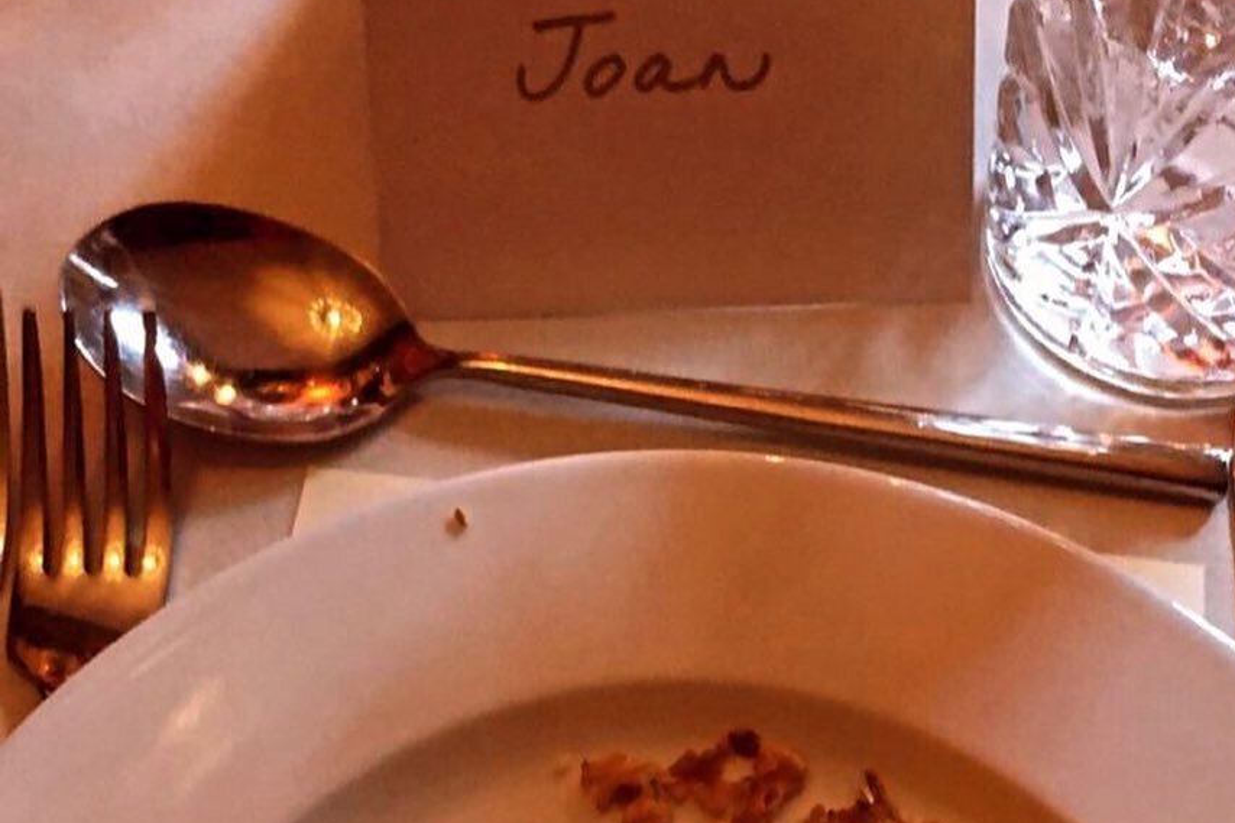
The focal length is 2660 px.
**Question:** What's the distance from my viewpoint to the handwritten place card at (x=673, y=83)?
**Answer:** Around 0.395 meters

